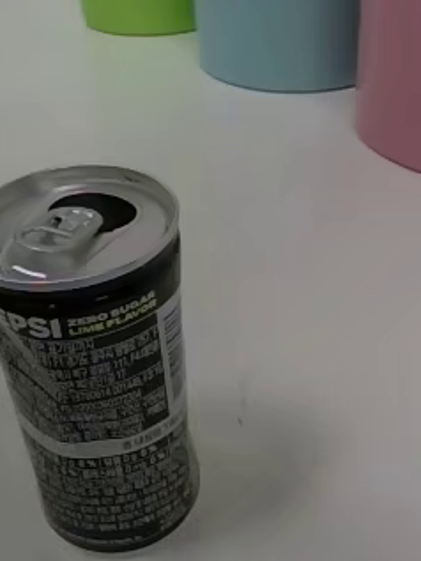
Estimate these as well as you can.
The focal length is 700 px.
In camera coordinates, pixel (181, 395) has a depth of 7.4in.
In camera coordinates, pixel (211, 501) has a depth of 8.8in.
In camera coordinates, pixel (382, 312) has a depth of 11.5in.
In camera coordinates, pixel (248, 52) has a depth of 18.3in.
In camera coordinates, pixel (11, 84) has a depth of 20.1in.
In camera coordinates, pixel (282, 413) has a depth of 9.9in.
